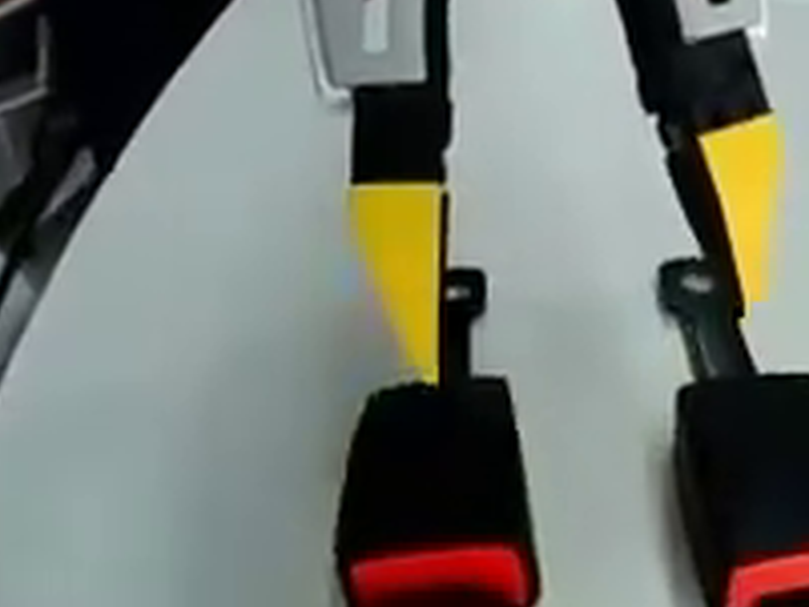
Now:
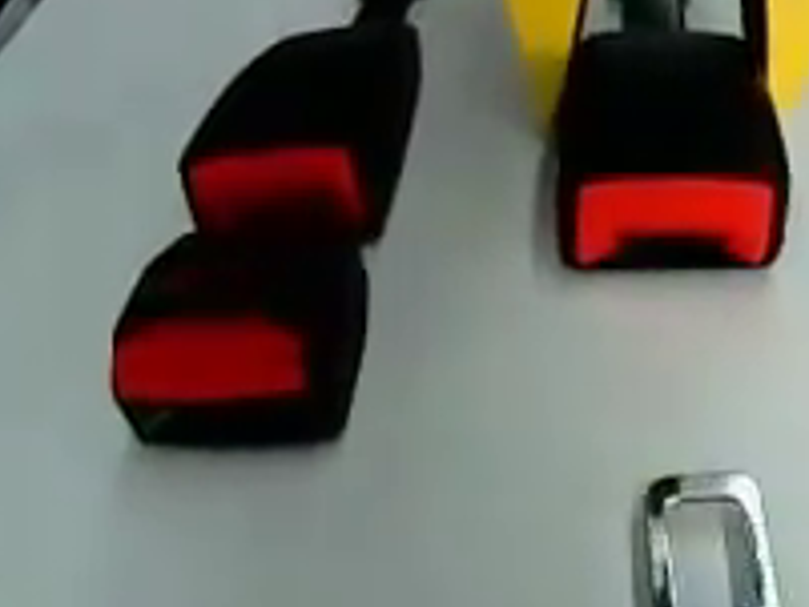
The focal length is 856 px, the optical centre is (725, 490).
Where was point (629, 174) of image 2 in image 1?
[774, 547]
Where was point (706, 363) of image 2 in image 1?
out of view
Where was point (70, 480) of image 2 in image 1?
out of view
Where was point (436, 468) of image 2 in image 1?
out of view
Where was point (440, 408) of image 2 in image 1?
out of view
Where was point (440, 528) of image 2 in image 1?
out of view
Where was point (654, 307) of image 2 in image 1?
out of view
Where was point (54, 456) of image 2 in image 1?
out of view
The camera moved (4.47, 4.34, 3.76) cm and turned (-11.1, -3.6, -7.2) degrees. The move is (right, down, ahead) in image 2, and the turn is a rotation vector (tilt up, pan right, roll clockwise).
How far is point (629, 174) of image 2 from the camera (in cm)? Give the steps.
In image 1: (774, 547)
Lens distortion: too large to triangulate
Estimated depth ≈ 16.7 cm
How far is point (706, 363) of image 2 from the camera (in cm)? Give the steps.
In image 1: out of view, so can't triangulate
Estimated depth ≈ 18.0 cm
